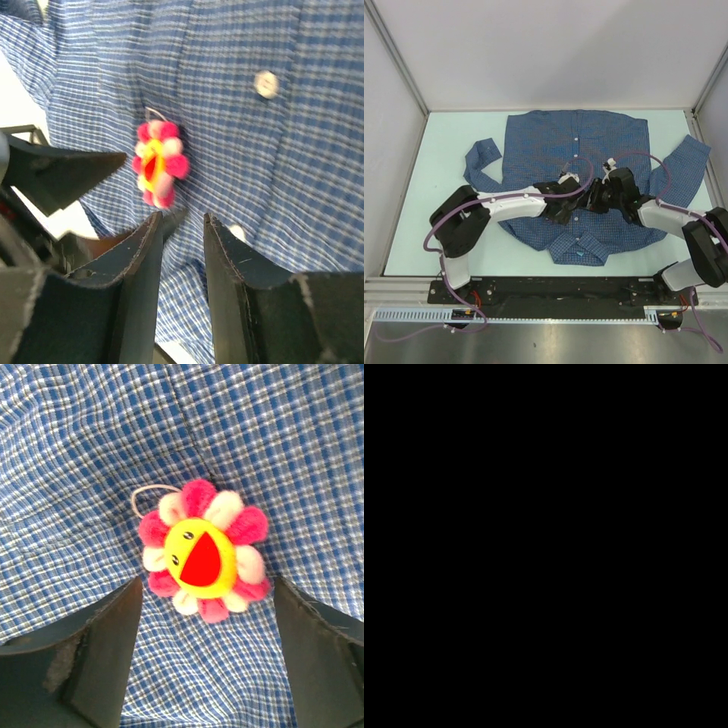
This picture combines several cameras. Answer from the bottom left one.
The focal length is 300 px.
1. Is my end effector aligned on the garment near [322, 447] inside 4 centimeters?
No
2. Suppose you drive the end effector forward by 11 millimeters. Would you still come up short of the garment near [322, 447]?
Yes
